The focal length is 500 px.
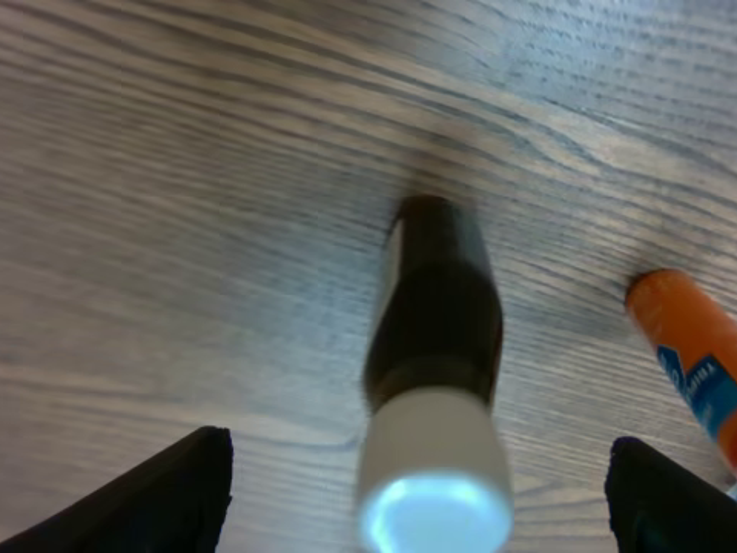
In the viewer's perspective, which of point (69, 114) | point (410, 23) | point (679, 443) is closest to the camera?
point (410, 23)

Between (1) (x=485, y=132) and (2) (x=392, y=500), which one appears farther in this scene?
(1) (x=485, y=132)

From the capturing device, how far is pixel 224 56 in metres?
0.160

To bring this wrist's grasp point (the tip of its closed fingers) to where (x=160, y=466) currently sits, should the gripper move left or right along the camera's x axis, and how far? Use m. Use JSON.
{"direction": "left", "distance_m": 0.040}

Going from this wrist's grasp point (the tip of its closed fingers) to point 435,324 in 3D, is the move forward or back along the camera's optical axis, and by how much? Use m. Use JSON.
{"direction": "forward", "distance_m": 0.017}

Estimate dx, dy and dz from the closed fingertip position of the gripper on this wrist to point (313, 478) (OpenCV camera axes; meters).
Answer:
(-0.035, 0.064, 0.152)

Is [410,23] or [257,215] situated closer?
[410,23]

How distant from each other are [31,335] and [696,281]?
268 millimetres

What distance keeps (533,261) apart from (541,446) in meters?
0.096

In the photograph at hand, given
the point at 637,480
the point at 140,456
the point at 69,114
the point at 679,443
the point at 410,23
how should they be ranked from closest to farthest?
the point at 637,480 → the point at 410,23 → the point at 69,114 → the point at 679,443 → the point at 140,456

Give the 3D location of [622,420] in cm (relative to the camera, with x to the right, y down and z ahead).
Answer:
(11.4, 6.4, 21.2)

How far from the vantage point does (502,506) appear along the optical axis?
0.085 metres

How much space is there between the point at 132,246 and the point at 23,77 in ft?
0.204

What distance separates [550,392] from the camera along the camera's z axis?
0.209 metres

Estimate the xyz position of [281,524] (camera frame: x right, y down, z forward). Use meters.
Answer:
(-0.045, 0.129, 0.264)

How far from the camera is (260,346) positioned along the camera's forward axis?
21.2 cm

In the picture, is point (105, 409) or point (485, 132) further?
point (105, 409)

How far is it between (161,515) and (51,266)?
0.162m

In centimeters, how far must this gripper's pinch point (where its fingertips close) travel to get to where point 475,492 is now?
1.6

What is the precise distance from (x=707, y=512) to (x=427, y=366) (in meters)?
0.054

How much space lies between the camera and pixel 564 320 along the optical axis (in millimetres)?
192

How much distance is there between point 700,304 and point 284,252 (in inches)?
5.79

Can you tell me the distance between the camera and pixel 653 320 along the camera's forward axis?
0.536 feet

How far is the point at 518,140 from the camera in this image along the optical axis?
0.530 ft

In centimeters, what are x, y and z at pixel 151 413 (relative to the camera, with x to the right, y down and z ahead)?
(-9.7, 6.2, 23.5)

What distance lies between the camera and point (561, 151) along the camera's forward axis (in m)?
0.162

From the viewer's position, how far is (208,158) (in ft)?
0.578
